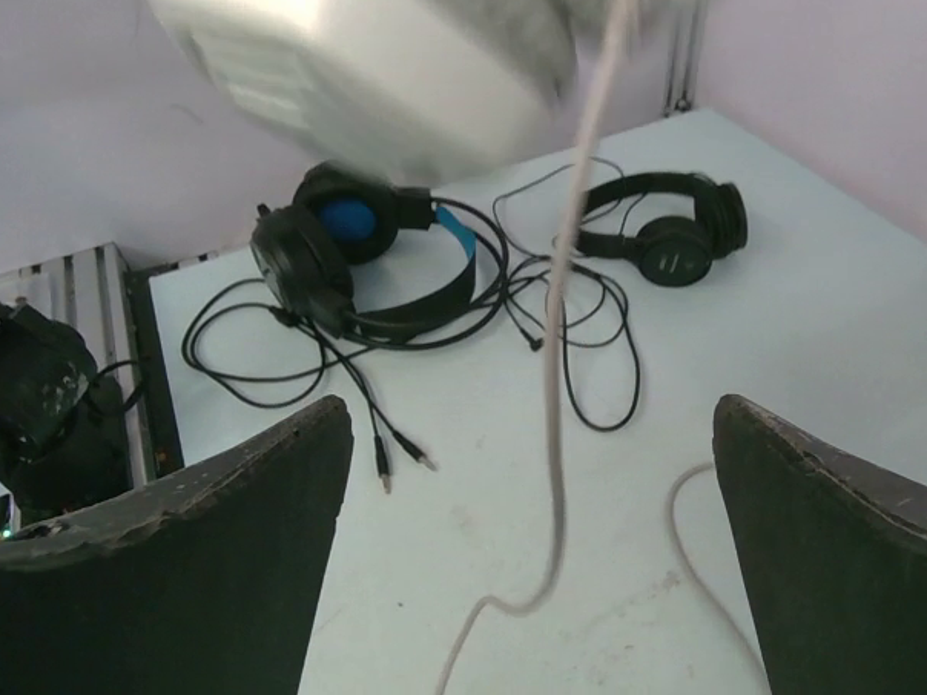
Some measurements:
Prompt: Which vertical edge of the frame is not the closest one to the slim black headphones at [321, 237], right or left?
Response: right

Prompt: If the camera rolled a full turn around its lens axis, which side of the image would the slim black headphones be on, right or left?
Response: left

